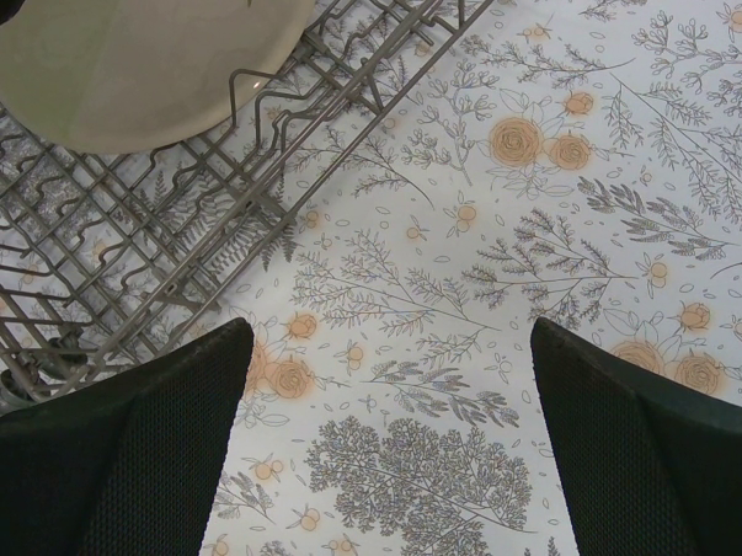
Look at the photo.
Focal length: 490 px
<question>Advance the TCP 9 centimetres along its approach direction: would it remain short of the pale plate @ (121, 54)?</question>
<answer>yes</answer>
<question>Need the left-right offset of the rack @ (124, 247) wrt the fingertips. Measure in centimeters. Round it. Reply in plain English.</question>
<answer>21 centimetres left, more or less.</answer>
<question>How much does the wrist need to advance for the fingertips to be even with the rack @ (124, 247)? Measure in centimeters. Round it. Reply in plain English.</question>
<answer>Looks like 17 centimetres.</answer>
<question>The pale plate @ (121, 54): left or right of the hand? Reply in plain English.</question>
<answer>The pale plate @ (121, 54)? left.</answer>
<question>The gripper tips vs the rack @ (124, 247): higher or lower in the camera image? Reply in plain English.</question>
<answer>In the camera image, the gripper tips appear lower than the rack @ (124, 247).</answer>
